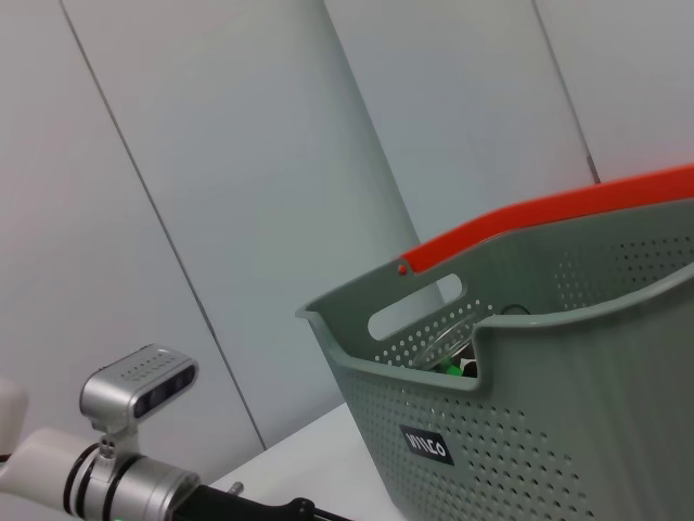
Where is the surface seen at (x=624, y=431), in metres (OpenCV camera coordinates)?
(0.114, 0.072, 0.281)

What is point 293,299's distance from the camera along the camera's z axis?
91.5 centimetres

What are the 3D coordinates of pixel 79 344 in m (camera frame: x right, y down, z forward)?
(-0.329, 0.099, 0.794)

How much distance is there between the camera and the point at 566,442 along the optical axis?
0.998 ft

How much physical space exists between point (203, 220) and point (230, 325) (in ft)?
0.468

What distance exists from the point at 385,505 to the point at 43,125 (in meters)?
0.583

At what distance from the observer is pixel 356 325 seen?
59.9cm

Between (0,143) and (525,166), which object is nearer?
(525,166)

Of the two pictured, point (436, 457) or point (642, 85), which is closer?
point (436, 457)

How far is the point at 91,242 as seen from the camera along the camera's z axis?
0.805m

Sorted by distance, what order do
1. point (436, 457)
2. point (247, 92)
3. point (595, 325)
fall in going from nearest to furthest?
1. point (595, 325)
2. point (436, 457)
3. point (247, 92)

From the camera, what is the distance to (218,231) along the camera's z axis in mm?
873

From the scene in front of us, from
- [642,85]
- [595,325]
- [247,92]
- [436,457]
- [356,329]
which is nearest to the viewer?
[595,325]

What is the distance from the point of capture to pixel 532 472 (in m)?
0.335

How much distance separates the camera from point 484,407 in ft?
1.129

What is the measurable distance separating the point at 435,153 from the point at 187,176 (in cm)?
32.2

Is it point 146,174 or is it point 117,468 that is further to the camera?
point 146,174

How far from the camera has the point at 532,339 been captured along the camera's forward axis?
285mm

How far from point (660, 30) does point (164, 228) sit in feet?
1.986

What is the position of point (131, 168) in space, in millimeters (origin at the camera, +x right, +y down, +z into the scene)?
(-278, -117, 828)

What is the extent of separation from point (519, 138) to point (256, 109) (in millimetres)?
398

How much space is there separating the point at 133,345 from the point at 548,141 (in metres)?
0.544

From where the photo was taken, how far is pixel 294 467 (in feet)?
2.474
